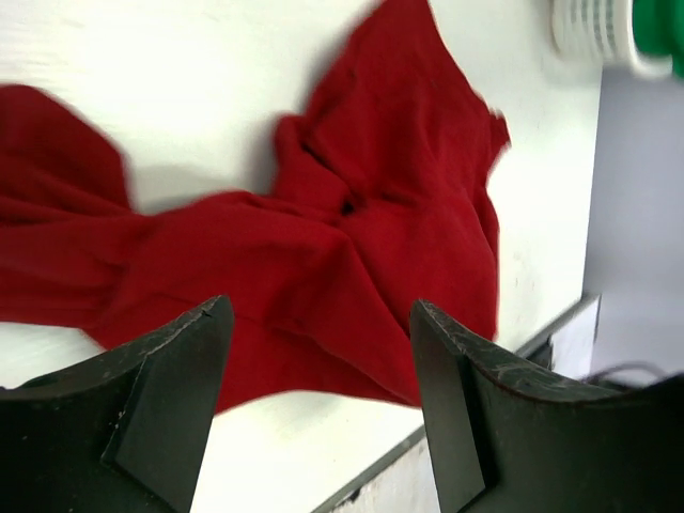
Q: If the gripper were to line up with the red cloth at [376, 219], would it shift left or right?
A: right
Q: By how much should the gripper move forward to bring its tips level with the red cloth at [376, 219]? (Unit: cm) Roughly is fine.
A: 10 centimeters
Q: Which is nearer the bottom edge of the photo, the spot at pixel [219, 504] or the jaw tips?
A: the spot at pixel [219, 504]
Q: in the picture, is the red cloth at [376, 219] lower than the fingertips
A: no
